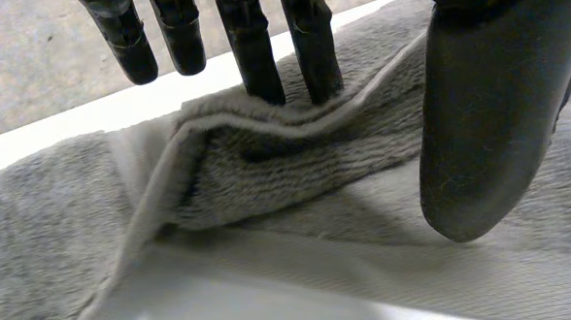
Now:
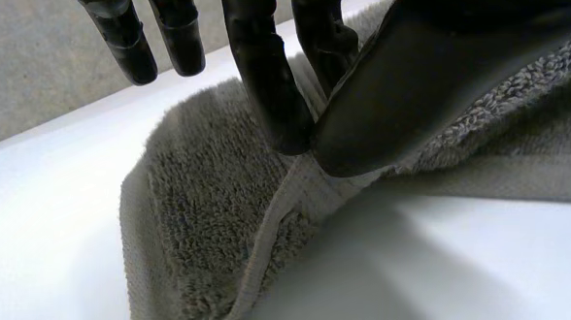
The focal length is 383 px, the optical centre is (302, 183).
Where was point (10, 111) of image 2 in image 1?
out of view
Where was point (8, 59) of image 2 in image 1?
out of view
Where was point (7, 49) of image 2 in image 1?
out of view
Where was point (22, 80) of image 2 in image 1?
out of view
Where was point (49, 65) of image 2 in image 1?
out of view
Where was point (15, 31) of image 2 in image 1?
out of view
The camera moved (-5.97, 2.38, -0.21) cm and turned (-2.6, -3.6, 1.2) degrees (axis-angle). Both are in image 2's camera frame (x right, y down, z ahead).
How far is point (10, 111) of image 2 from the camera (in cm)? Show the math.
Match in image 1: out of view, so can't triangulate
Depth by eye ≈ 54.0 cm
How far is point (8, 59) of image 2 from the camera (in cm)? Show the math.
Match in image 1: out of view, so can't triangulate
Depth by eye ≈ 51.7 cm
